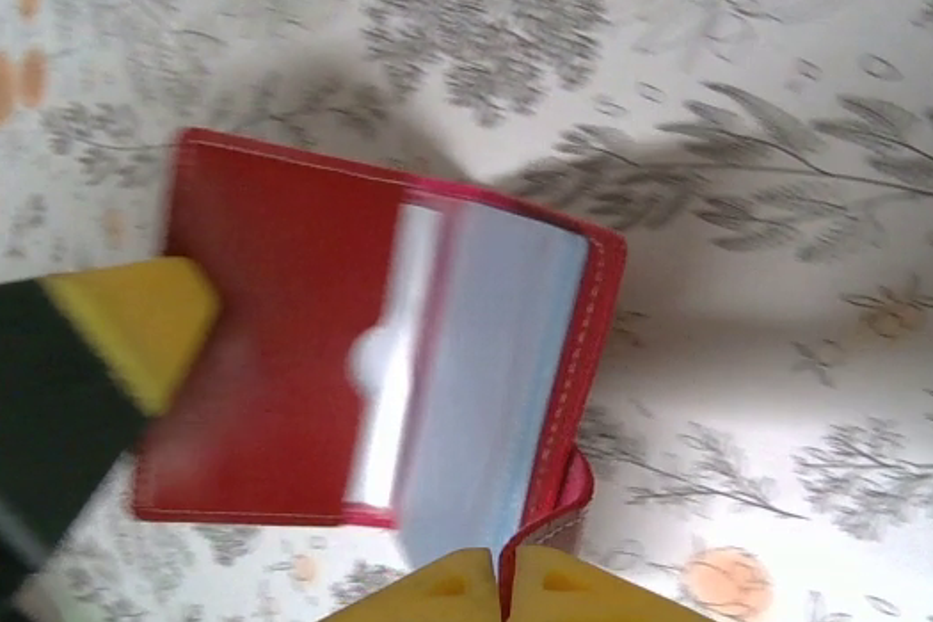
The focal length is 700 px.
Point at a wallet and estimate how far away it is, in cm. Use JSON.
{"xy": [391, 374], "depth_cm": 19.2}
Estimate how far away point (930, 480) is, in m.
0.135
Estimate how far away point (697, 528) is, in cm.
16.2
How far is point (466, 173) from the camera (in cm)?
19.5
